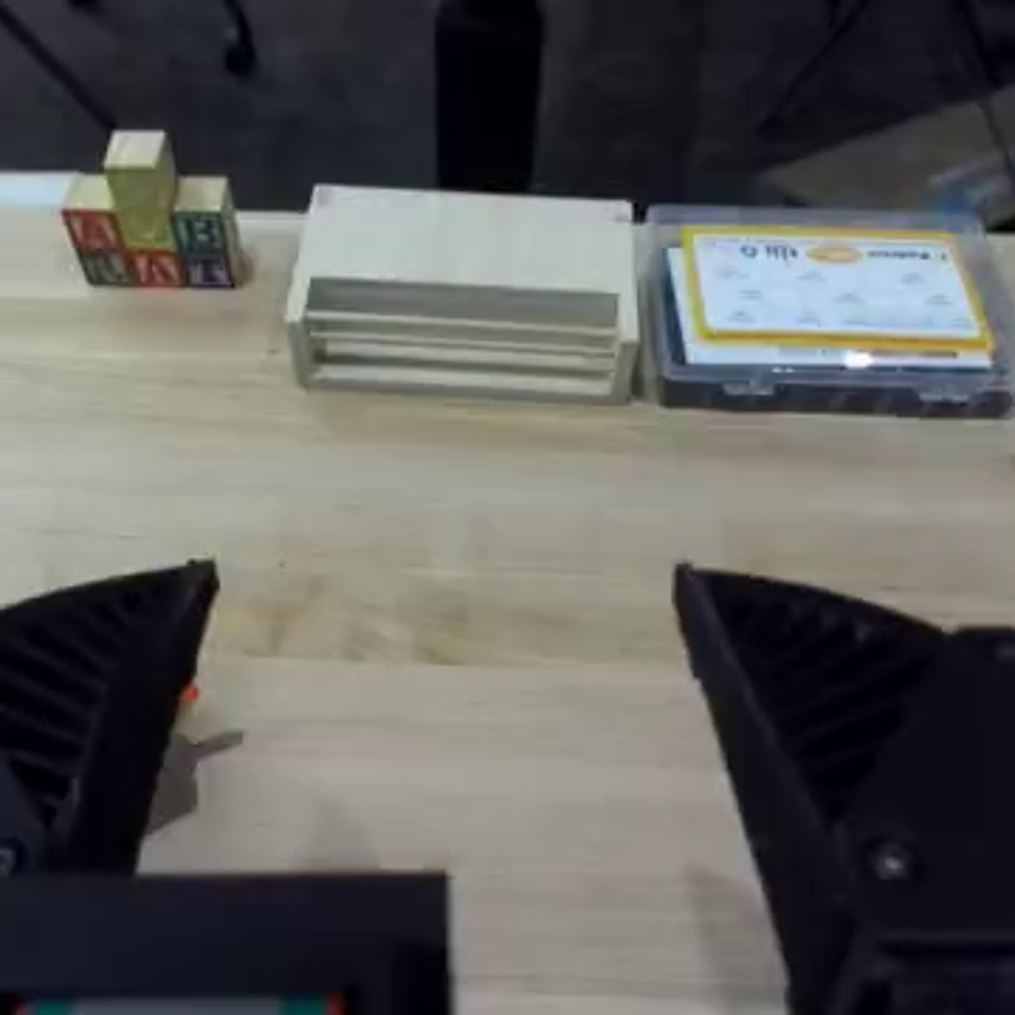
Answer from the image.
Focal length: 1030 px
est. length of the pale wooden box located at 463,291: 0.183 m
